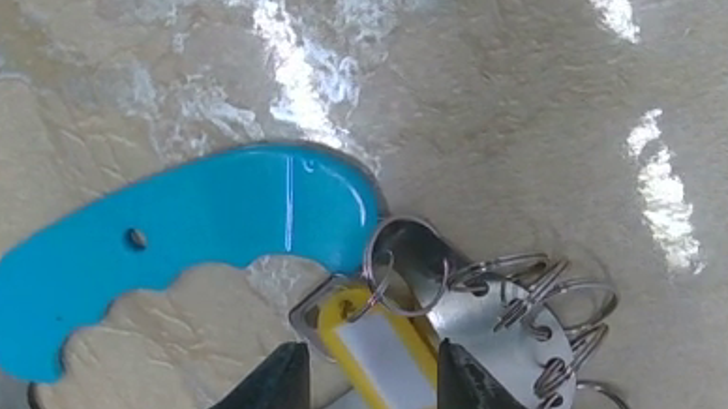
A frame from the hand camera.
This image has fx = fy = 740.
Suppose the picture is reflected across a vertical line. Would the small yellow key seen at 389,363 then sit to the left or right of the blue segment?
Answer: Left.
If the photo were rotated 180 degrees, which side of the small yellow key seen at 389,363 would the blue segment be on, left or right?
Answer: Right.
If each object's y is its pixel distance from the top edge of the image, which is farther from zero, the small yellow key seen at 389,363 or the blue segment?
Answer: The small yellow key.
